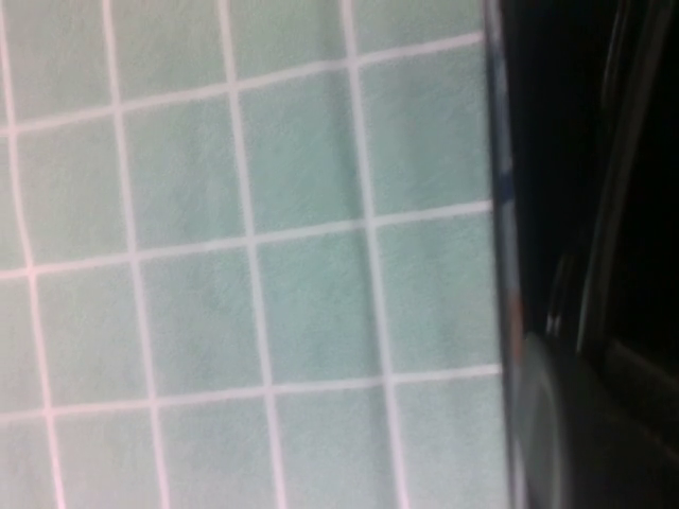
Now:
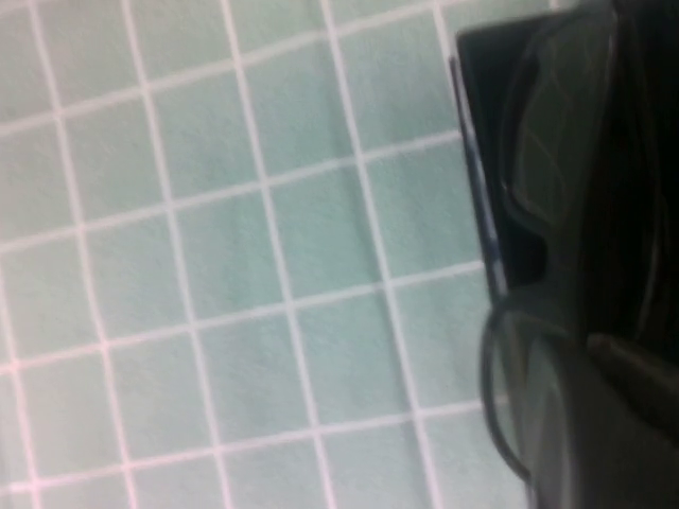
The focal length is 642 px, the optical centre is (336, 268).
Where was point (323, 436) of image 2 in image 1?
[276, 396]
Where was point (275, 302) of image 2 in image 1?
[234, 235]
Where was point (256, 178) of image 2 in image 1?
[224, 80]
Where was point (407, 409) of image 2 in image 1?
[378, 373]
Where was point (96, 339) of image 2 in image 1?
[22, 264]
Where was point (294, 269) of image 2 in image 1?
[260, 196]
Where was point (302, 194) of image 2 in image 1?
[277, 104]
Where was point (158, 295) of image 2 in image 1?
[98, 214]
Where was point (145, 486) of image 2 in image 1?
[69, 436]
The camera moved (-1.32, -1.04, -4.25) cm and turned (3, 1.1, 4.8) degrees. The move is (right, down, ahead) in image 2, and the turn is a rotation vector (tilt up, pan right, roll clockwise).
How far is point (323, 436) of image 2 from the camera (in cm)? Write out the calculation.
In image 1: (276, 396)
Lens distortion: small
Corrected for the turn = (276, 396) rotated by (-3, -1.1, -4.8) degrees = (275, 437)
Disparity in x = 275 - 323 = -48 px
Pixels from centre = 275 - 336 = -61 px
Depth = (focal length * move right - pixels from centre * move ahead) / disparity = (642 * (-1.32) - (-61) * (-4.25)) / (-48) = (-847.44 - 259.25) / (-48) = -1106.69 / (-48) = 23.1 cm
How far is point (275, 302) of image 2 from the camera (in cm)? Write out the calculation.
In image 1: (234, 235)
Lens distortion: small
Corrected for the turn = (234, 235) rotated by (-3, -1.1, -4.8) degrees = (220, 278)
Disparity in x = 220 - 275 = -55 px
Pixels from centre = 220 - 336 = -116 px
Depth = (focal length * move right - pixels from centre * move ahead) / disparity = (642 * (-1.32) - (-116) * (-4.25)) / (-55) = (-847.44 - 493) / (-55) = -1340.44 / (-55) = 24.4 cm
